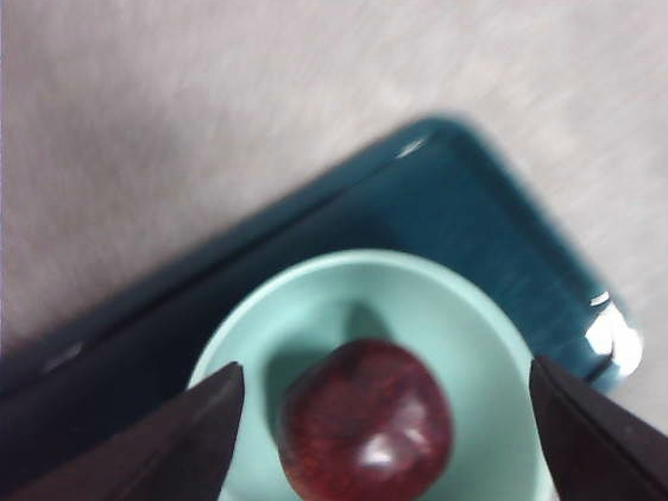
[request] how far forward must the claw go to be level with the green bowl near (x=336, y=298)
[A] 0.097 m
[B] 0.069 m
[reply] [A]
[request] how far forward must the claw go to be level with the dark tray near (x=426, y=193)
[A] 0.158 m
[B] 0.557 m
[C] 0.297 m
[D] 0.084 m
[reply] [A]
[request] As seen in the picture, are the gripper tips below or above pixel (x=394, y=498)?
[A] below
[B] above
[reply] [B]
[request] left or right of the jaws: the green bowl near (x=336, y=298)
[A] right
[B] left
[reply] [B]
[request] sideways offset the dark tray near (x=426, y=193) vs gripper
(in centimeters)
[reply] 1.7 cm right.
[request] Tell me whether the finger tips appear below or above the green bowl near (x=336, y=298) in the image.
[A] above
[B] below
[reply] [B]
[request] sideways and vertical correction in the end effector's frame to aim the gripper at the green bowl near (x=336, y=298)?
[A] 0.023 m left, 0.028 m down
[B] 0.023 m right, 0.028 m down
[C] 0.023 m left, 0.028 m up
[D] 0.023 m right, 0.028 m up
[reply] [A]
